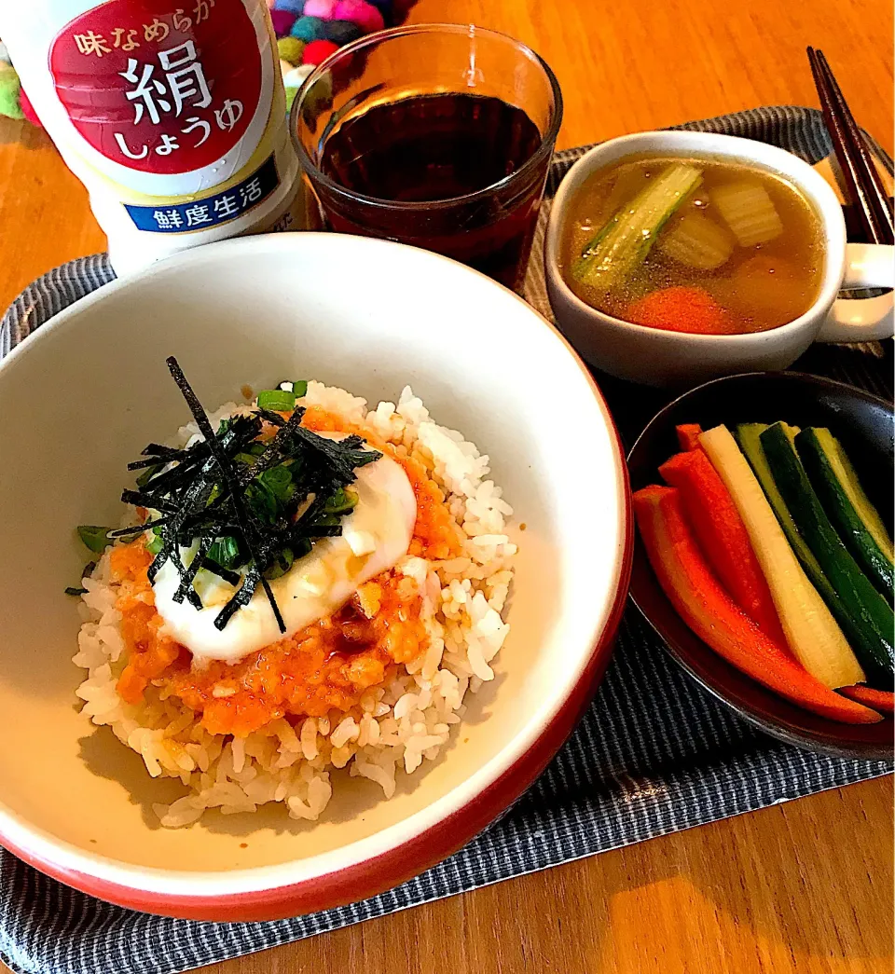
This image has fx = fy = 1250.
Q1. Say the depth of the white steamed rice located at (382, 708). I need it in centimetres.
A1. Its depth is about 29.8cm.

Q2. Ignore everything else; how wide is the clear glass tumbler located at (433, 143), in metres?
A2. 0.076m or so.

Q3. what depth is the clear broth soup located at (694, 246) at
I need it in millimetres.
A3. 369mm.

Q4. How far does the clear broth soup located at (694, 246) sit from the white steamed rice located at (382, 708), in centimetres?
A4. My estimate is 16.7cm.

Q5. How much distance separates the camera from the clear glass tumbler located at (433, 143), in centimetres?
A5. I'd say 36.6cm.

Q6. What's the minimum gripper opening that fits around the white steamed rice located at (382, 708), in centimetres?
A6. The white steamed rice located at (382, 708): about 11.0cm.

